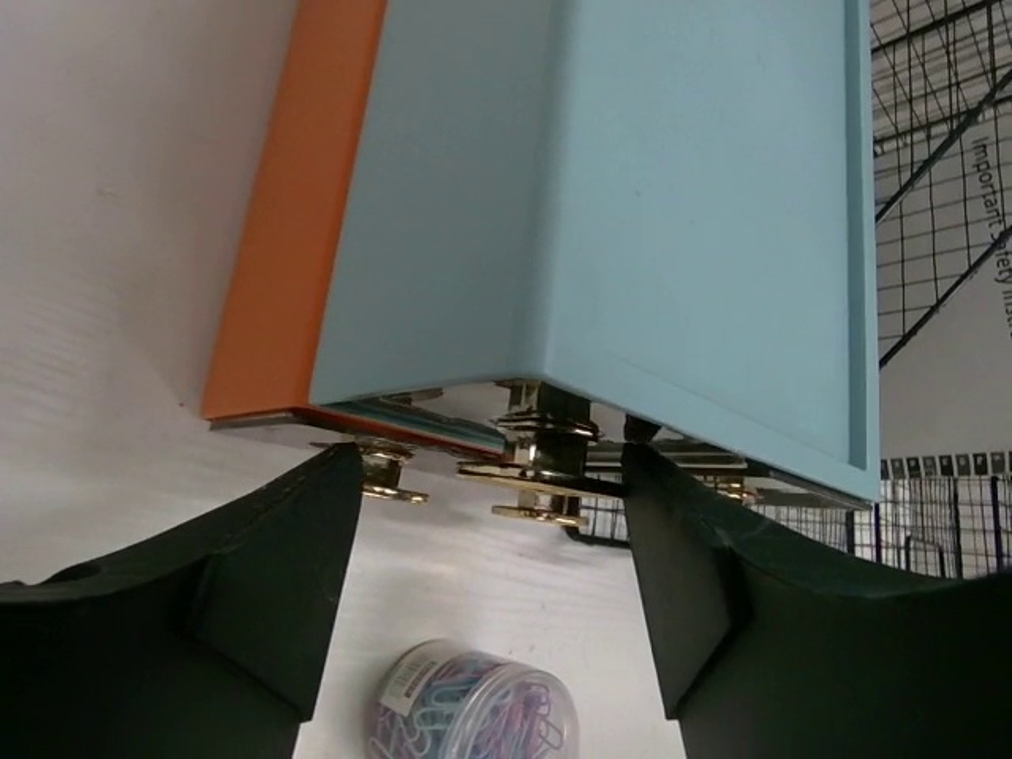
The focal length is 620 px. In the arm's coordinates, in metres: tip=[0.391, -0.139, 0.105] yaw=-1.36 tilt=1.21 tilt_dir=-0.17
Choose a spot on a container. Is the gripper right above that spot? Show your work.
Container: at (451, 702)
Where the gripper would land: (485, 455)
Gap right in the picture ≈ 0.039 m (as if seen from straight overhead; perspective puts the point's pixel left of the landing spot)
Gap up in the picture ≈ -0.079 m
Picture right, in the arm's axes = (cos(yaw), sin(yaw)) = (cos(-1.36), sin(-1.36)) = (0.209, -0.978)
Picture up, in the arm's axes = (-sin(yaw), cos(yaw)) = (0.978, 0.209)
Move = gap right · picture right + gap up · picture up = 0.039 · (0.209, -0.978) + (-0.079) · (0.978, 0.209) = (-0.069, -0.055) m
Target = tip + move = (0.391, -0.139) + (-0.069, -0.055) = (0.322, -0.194) m
Length of the move = √((-0.069)² + (-0.055)²) = 0.088 m
Lined up (within 0.02 m)? 0.088 ≥ 0.02, so no
